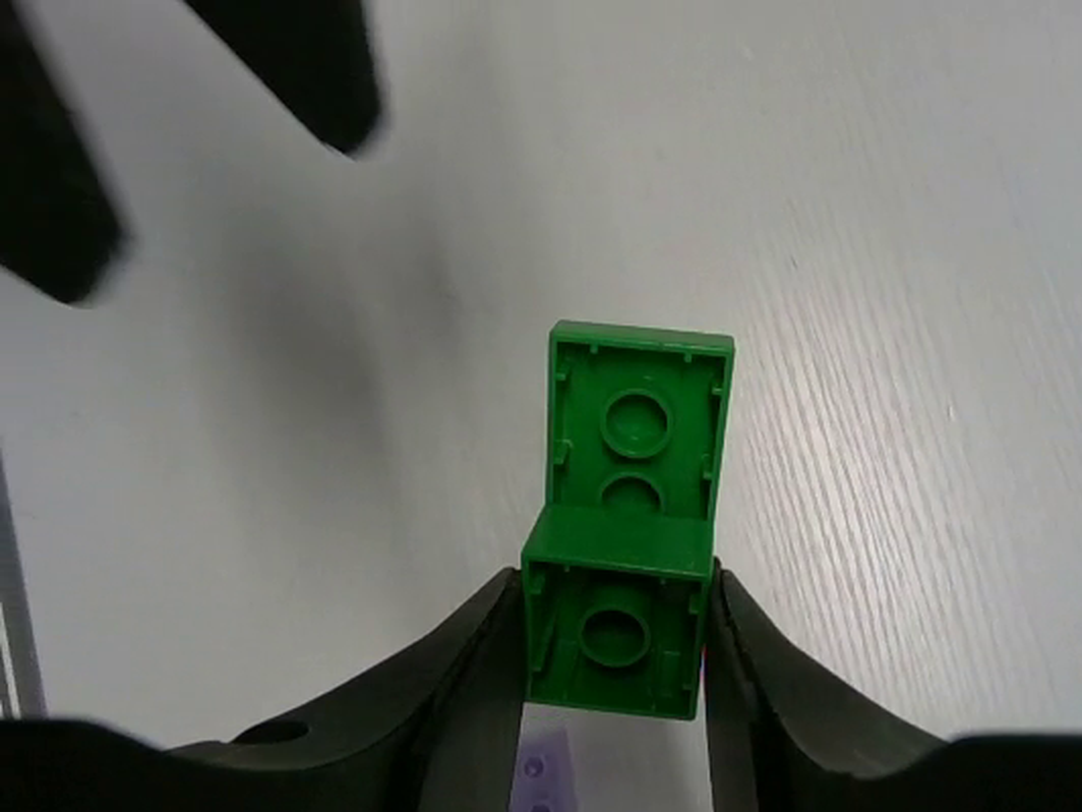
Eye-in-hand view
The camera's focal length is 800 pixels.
Which of the green brick @ column 639, row 395 or the purple brick @ column 544, row 802 could a straight wire from the camera reach only using the longer length?
Answer:
the purple brick
If y increases upward from the bottom of the image, is the y of the purple brick @ column 544, row 802 minus the y of the green brick @ column 639, row 395 negative or positive?
Answer:
negative
